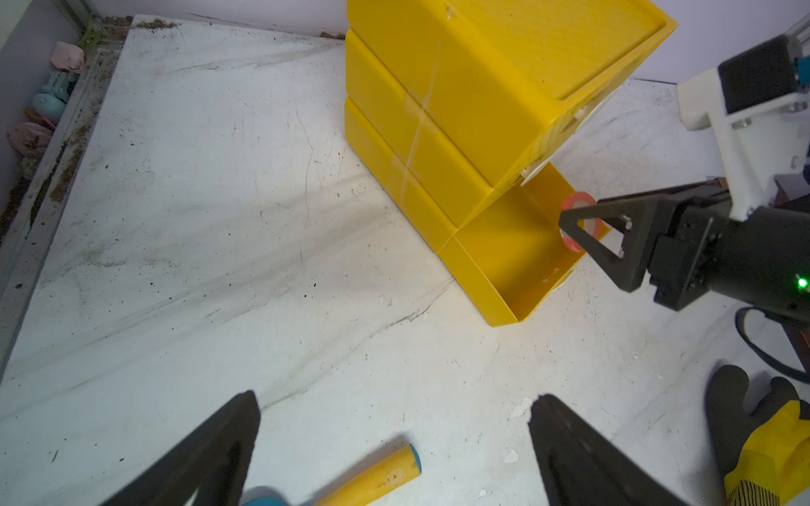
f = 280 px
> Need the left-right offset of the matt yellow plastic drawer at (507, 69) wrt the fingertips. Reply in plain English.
The TCP must translate sideways to align with the matt yellow plastic drawer at (507, 69), by 68 mm right.
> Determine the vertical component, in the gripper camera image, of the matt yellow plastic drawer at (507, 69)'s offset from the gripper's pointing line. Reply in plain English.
Looking through the wrist camera, the vertical separation between the gripper's forward line and the matt yellow plastic drawer at (507, 69) is 102 mm up.
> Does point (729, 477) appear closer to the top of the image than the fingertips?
No.
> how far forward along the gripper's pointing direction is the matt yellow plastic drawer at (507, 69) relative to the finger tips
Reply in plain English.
Ignoring sideways offset, the matt yellow plastic drawer at (507, 69) is ahead of the fingertips along the gripper's pointing direction by 141 mm.
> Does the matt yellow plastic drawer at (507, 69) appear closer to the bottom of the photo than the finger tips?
No.
